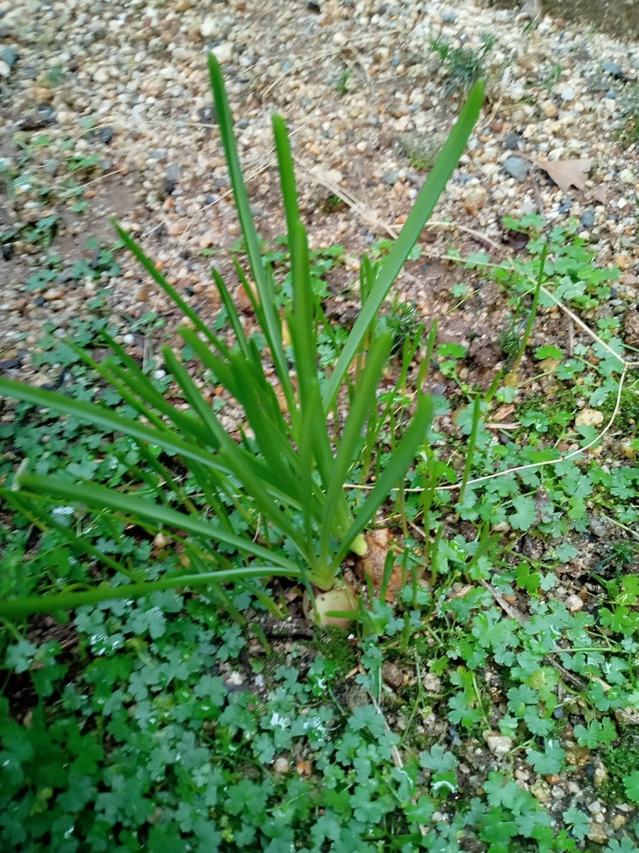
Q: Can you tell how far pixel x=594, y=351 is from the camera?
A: 24.7 inches
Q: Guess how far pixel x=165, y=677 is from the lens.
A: 20.7 inches
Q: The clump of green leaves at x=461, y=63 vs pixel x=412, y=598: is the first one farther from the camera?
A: yep
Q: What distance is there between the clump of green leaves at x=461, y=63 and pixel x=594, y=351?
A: 11.8 inches
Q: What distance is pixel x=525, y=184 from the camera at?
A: 28.1 inches
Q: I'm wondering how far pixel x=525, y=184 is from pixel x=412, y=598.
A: 14.4 inches
